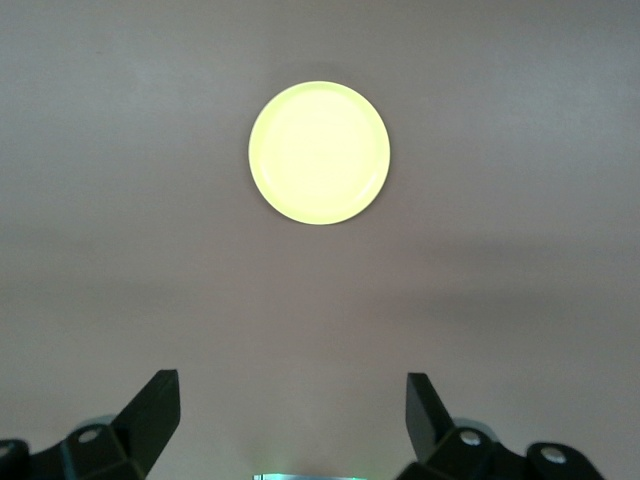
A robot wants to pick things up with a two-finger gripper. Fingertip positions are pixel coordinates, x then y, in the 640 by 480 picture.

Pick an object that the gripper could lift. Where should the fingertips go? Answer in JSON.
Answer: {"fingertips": [[359, 160], [397, 154]]}

